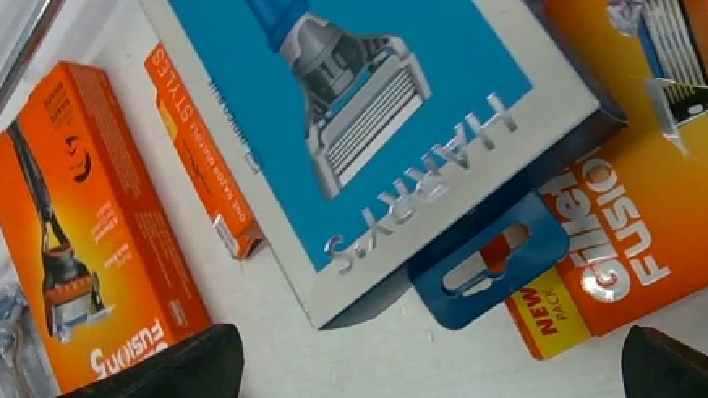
In terms of the image's left and right, which way does the blue boxed pack located at (405, 115) go to reach the box located at (106, 280)?
left

To get to the box located at (106, 280) in this view, which way must the orange pack located at (232, 219) slide, left or right?
left

On screen, must the blue boxed pack located at (405, 115) move down or up to reach the box located at (106, 280)?
down

Does moving the box located at (106, 280) to where the blue boxed pack located at (405, 115) is mean moving it farther from the camera or closer to the camera?
closer

Vertically in the frame, which direction is the orange pack located at (232, 219) from the box located at (106, 280): down or up?
up

How does the orange pack located at (232, 219) compare with the blue boxed pack located at (405, 115) in distance from the camera? Answer farther or closer.
farther

